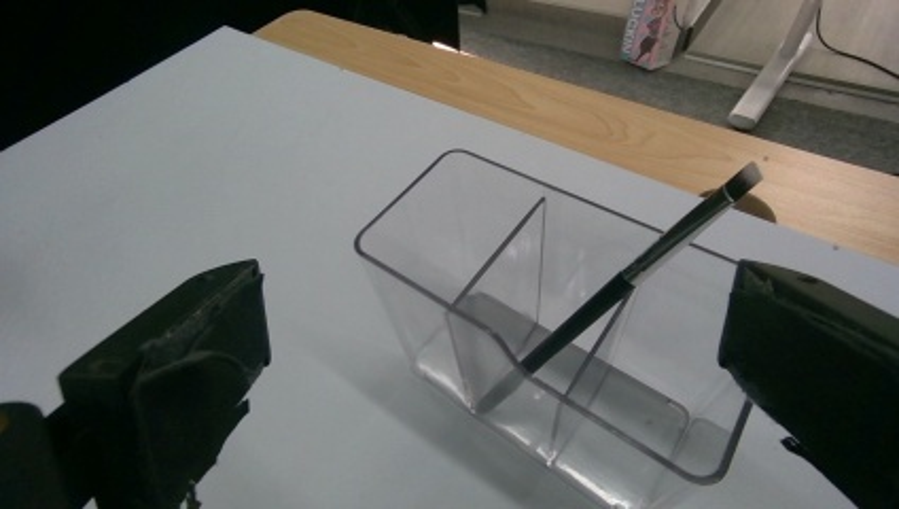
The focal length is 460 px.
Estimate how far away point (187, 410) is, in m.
0.06
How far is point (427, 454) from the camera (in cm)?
21.3
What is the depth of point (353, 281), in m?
0.28
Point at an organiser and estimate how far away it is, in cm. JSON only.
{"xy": [520, 234], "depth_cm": 16.8}
